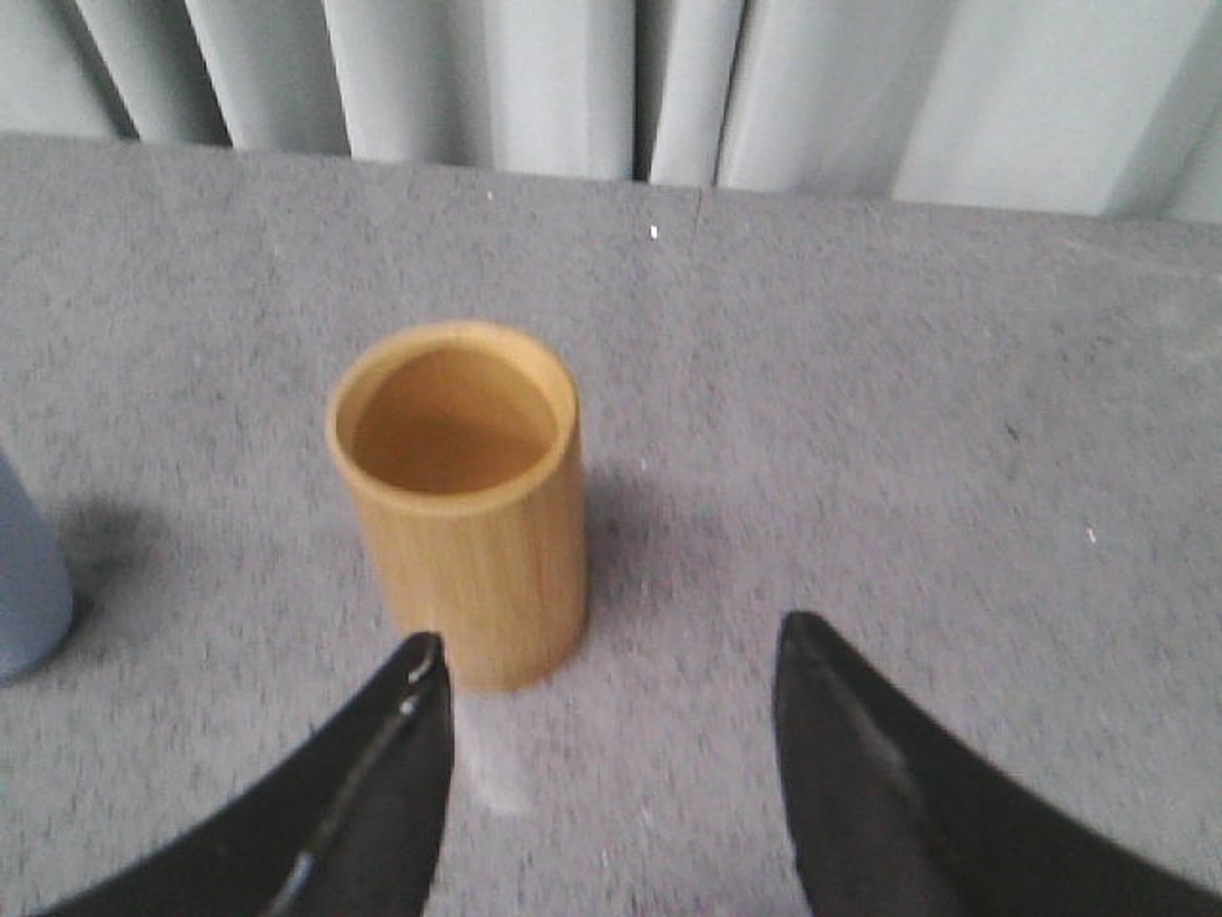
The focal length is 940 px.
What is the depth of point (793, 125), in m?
0.57
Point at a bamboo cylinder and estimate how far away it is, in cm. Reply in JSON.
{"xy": [455, 419], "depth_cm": 34.3}
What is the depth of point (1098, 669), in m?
0.38
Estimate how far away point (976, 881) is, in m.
0.06
